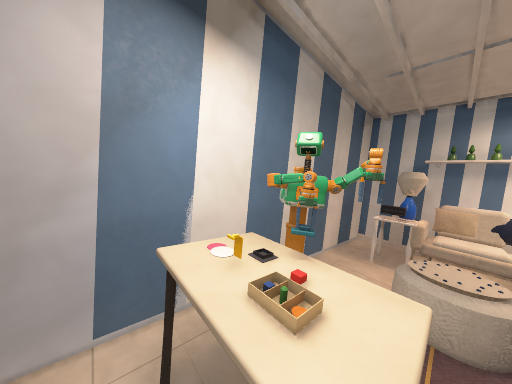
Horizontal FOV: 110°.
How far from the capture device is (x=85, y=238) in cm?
105.1

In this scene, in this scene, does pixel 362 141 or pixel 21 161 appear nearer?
pixel 21 161

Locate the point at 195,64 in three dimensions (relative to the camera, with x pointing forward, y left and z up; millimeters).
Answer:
(1352, 452, 952)

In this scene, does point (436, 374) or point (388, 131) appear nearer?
point (436, 374)

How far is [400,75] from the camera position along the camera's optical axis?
2.450 meters

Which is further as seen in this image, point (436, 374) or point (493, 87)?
point (493, 87)

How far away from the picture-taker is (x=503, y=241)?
2.361 m

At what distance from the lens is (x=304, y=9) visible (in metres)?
1.692

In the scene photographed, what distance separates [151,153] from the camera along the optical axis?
122.6 cm

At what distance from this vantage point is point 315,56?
7.534ft

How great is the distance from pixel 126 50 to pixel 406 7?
228.7 centimetres

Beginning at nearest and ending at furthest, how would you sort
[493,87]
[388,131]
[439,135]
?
1. [493,87]
2. [439,135]
3. [388,131]

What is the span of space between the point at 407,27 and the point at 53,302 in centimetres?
350.7

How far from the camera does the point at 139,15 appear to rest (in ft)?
3.610

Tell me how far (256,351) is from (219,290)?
0.739 feet

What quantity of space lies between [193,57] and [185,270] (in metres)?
1.460

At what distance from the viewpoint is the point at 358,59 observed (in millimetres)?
2278

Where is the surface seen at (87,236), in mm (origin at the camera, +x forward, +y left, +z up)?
(1056, 983, -260)

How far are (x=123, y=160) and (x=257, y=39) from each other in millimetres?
1600

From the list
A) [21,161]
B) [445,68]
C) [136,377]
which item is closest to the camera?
[21,161]

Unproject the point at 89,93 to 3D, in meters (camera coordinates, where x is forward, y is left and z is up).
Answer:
(0.995, 0.915, 0.541)

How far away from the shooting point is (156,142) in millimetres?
1238

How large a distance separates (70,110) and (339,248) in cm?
382.9
